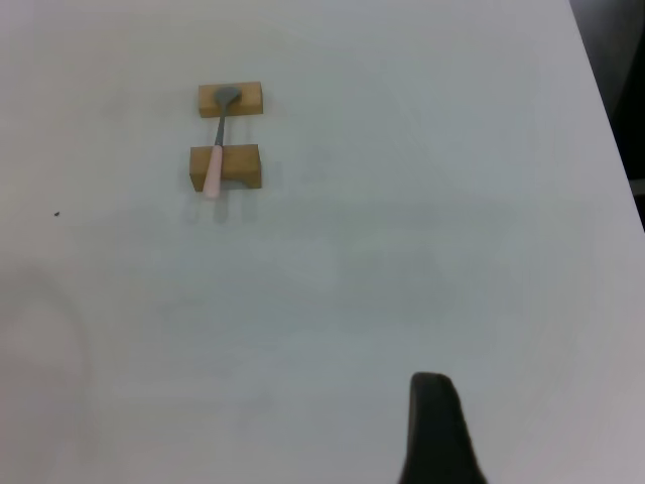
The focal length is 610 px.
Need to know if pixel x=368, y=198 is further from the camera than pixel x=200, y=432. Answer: yes
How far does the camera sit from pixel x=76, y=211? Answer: 55.3 centimeters
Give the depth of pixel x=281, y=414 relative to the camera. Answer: 46.0 centimeters
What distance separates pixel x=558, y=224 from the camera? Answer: 54.0 centimeters
